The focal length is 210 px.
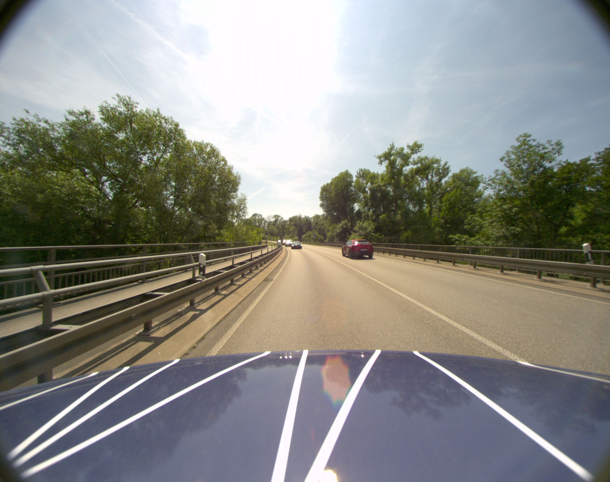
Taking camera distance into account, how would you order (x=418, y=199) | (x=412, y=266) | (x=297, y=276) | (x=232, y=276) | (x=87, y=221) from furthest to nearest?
(x=418, y=199) > (x=87, y=221) > (x=412, y=266) > (x=297, y=276) > (x=232, y=276)

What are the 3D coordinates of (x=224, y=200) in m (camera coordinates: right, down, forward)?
(-8.80, -4.64, 23.00)

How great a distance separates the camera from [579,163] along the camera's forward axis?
71.8 feet

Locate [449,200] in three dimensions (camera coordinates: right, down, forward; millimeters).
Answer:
(38218, -11515, 57314)

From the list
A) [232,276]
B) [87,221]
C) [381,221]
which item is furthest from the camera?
[381,221]

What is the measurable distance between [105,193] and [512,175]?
32.1 m

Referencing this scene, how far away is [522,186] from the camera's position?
21158 mm

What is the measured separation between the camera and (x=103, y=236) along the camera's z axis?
64.0 ft

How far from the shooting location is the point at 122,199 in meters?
17.5

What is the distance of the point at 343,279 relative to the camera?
923 centimetres

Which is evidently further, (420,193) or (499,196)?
(420,193)

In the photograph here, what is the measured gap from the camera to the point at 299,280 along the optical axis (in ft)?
29.4

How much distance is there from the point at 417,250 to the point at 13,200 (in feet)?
79.7

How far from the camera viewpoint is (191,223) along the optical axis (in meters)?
17.4

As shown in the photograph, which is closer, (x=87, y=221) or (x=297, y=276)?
(x=297, y=276)

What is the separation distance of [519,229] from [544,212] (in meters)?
2.81

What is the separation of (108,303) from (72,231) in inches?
671

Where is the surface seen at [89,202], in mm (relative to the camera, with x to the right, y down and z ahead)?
(-11873, -2249, 11737)

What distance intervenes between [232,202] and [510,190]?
2731cm

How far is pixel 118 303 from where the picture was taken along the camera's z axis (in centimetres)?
527

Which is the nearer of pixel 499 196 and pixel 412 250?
pixel 412 250

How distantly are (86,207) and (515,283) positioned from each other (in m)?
21.8

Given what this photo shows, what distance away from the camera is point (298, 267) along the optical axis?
517 inches
